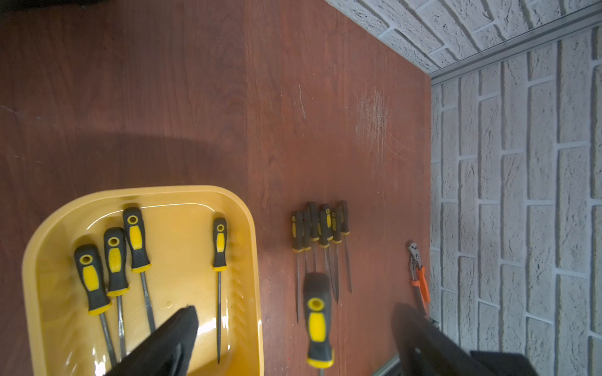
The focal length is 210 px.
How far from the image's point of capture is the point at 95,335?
7.94 inches

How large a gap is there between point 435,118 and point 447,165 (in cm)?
14.8

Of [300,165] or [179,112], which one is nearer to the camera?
[179,112]

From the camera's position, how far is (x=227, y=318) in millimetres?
277

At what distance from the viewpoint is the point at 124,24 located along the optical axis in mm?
218

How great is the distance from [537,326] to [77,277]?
2.900 ft

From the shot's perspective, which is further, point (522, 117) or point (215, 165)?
point (522, 117)

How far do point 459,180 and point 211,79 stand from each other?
70.6 cm

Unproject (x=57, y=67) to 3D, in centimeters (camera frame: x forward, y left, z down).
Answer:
(19.0, 21.7, -10.6)

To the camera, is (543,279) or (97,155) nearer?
(97,155)

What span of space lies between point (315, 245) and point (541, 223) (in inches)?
22.56

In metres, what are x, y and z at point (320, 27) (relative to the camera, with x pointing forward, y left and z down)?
(0.378, -0.043, -0.277)

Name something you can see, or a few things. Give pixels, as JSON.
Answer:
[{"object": "file handle", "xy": [317, 320]}]

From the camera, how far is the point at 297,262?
1.123 feet

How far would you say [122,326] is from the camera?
0.694ft

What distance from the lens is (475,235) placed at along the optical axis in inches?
23.72

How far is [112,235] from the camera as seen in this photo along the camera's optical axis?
0.654 ft

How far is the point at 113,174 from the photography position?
21.2cm
